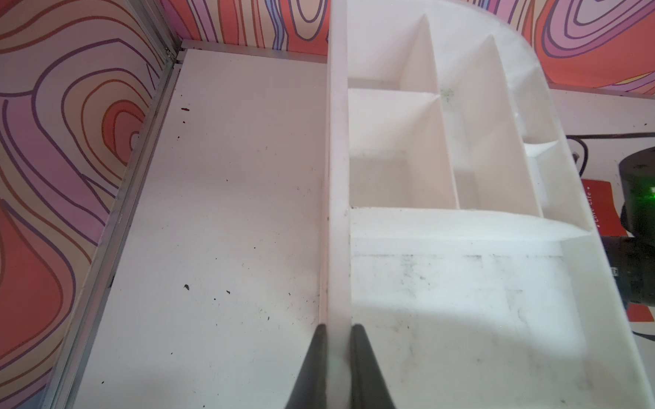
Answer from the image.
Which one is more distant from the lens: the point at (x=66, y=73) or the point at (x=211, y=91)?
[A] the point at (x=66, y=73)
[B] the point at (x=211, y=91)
B

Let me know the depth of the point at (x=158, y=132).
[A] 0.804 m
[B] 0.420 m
B

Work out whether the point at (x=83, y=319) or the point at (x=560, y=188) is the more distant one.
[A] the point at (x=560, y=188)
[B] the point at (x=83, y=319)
B

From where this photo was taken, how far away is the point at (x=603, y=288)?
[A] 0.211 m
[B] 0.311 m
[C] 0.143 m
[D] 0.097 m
C

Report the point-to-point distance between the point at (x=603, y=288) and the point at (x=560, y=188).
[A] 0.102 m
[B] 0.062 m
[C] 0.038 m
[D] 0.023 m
B

